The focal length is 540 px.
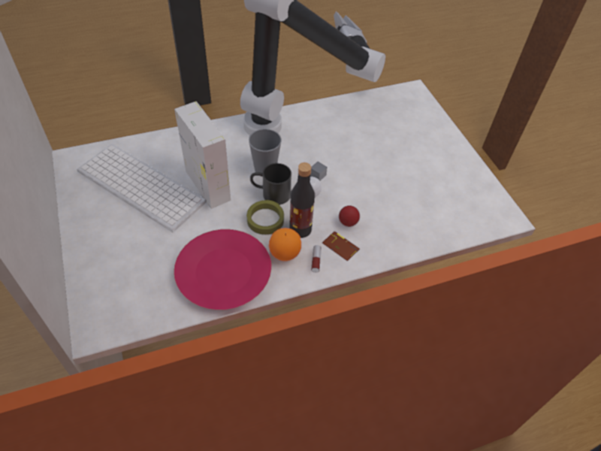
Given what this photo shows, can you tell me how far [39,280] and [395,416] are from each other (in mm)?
770

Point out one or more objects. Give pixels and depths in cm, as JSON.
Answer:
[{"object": "keyboard", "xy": [142, 187], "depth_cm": 145.6}, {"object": "cube", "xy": [318, 171], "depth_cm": 149.7}, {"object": "ball", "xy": [349, 216], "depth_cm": 138.1}, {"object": "plate", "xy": [222, 269], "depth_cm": 131.9}]

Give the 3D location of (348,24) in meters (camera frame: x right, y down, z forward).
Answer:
(0.166, -0.689, 1.853)

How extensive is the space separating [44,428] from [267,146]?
1.021 meters

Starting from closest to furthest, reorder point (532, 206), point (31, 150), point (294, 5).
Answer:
point (31, 150) → point (294, 5) → point (532, 206)

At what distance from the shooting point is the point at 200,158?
4.331 ft

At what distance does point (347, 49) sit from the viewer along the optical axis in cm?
158.0

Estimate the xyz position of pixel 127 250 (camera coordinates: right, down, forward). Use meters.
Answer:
(-0.432, 0.063, 1.347)

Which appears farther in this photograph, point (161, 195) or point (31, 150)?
point (161, 195)

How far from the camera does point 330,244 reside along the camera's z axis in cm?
138.4

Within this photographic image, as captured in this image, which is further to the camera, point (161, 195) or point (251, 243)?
point (161, 195)

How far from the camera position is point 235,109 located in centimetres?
281.4

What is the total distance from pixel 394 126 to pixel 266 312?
0.869m

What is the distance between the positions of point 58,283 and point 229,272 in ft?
1.263

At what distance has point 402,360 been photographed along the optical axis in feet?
2.871

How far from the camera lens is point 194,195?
1.451m

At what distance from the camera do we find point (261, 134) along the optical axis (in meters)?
1.491

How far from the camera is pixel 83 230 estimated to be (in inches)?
54.35
